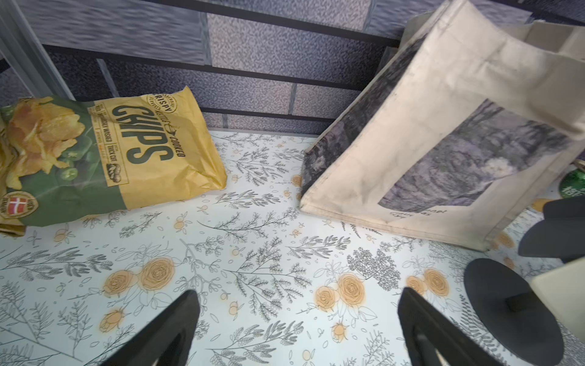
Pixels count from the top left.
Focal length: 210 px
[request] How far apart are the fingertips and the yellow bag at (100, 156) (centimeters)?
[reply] 30.4cm
